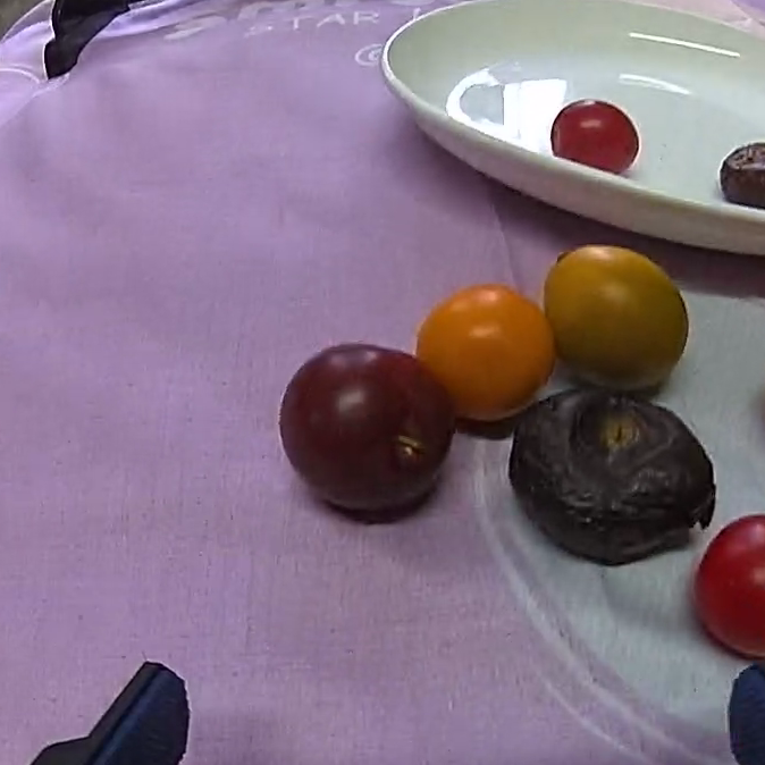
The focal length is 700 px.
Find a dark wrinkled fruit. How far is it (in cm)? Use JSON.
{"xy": [608, 469], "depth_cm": 14.9}
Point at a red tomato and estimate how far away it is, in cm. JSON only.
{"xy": [759, 582], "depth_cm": 13.0}
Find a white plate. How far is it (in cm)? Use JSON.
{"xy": [481, 75], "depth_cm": 30.1}
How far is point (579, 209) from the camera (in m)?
0.212
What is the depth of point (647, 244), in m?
0.229
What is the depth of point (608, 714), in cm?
13.7
